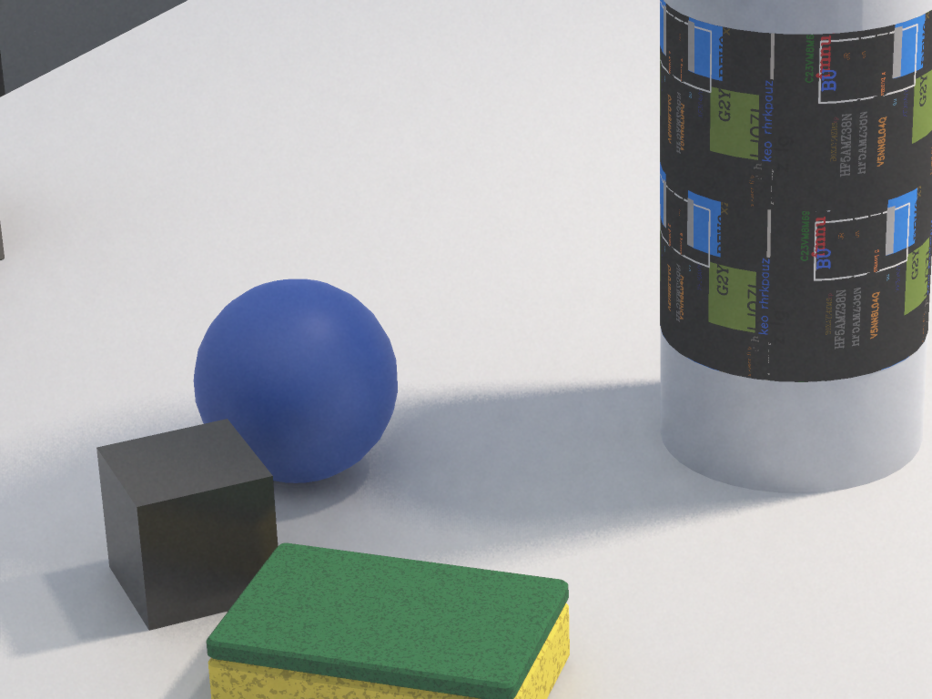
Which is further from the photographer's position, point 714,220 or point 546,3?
point 546,3

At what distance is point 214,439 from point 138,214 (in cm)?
29.7

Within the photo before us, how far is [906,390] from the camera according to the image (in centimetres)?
82.5

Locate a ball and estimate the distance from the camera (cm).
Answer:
[298, 377], 80.2 cm

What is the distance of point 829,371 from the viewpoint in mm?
805

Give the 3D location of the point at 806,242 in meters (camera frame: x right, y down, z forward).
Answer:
(0.105, -0.033, 0.786)

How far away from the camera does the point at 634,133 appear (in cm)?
112.5

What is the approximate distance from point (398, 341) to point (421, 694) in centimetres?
26.6

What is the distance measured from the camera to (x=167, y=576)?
2.481 feet

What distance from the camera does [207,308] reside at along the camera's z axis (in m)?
0.970

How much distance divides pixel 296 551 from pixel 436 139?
0.409 m

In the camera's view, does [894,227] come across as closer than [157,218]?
Yes

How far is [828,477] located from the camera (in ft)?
2.697

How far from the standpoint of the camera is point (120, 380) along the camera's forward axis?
0.916 metres

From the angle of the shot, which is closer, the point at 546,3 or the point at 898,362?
the point at 898,362

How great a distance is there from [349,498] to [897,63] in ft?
0.736

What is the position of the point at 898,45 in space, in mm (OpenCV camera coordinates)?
(130, -92, 767)

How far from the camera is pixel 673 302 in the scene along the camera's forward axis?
2.709 ft
